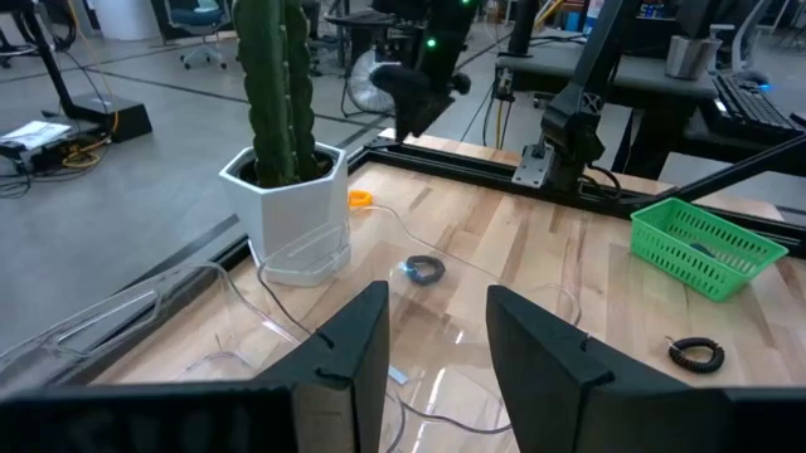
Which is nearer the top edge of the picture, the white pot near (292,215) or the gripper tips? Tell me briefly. The white pot near (292,215) is closer to the top edge than the gripper tips.
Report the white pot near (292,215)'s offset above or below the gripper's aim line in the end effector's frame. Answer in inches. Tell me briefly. You'd move 3.2in down.
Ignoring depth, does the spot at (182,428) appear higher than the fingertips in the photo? No.
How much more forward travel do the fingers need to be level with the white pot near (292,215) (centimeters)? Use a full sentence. Only counting the approach direction, the white pot near (292,215) is forward of the fingertip plane by 32.4cm.
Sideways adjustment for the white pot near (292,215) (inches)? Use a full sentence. Relative to the jaws, the side-to-side position of the white pot near (292,215) is 5.3in left.
